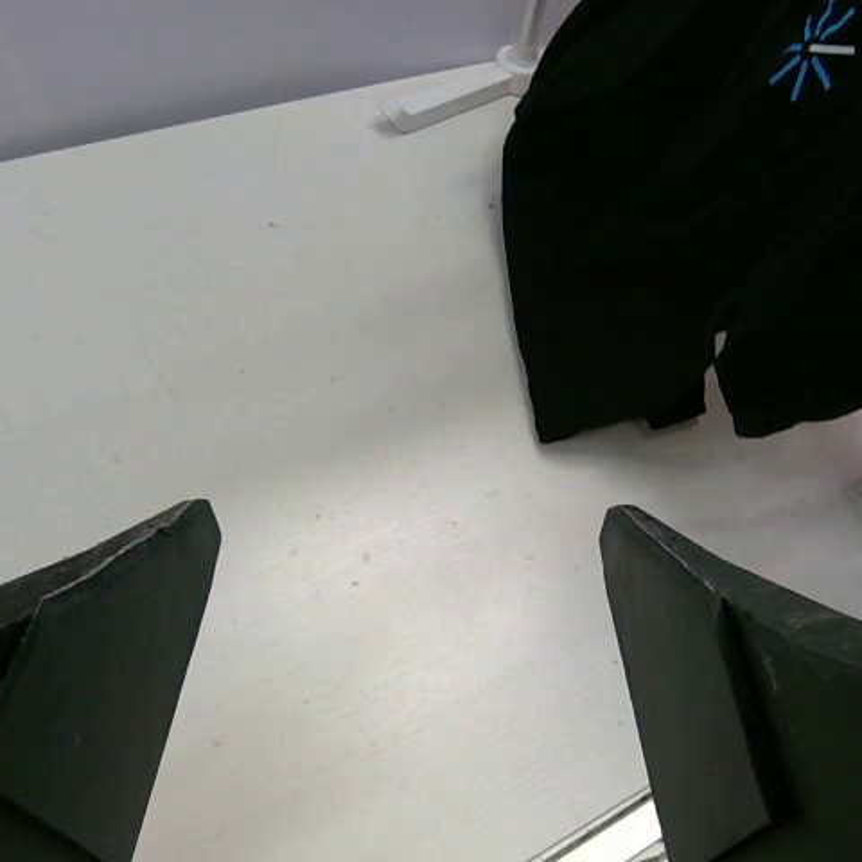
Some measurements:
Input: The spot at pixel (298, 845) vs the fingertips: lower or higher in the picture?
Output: The spot at pixel (298, 845) is lower in the picture.
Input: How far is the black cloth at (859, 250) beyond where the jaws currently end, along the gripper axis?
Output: The black cloth at (859, 250): 24.2cm.
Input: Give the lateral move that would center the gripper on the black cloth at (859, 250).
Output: Around 23.8cm right.
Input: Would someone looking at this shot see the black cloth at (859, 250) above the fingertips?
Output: Yes.
